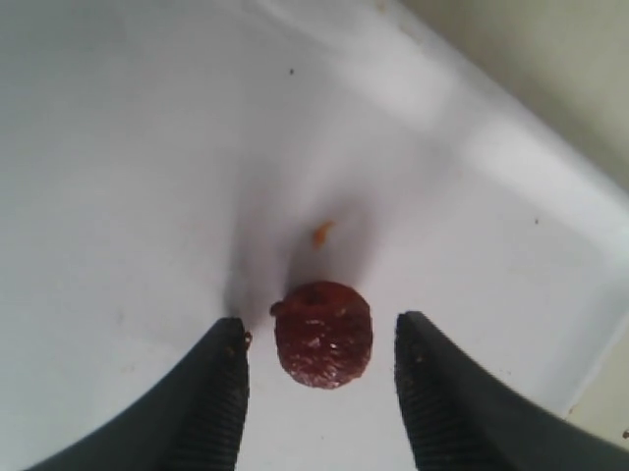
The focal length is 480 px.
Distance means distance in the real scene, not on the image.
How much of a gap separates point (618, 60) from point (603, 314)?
11.4cm

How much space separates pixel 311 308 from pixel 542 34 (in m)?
0.105

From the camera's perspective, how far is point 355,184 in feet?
0.430

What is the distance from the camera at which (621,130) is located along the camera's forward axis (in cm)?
18.2

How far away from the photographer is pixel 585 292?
0.207 m

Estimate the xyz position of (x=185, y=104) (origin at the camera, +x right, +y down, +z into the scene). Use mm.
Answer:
(-27, -24, 104)

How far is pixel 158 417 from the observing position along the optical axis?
0.246ft

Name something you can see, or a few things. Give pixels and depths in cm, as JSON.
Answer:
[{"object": "small orange crumb", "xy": [320, 234], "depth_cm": 13.1}]

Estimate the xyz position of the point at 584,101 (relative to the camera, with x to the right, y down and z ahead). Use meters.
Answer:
(0.092, -0.039, 0.166)

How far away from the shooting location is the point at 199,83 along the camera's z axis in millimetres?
104

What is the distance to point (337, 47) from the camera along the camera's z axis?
0.368ft

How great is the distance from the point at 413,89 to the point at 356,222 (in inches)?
1.51

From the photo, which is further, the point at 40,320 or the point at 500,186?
the point at 500,186

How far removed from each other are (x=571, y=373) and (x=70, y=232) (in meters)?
0.215

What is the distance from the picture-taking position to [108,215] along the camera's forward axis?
10.6 cm

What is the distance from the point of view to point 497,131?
146 mm

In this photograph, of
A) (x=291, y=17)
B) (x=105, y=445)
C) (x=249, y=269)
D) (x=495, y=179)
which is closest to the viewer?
(x=105, y=445)

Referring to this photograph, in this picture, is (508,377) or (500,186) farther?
(508,377)
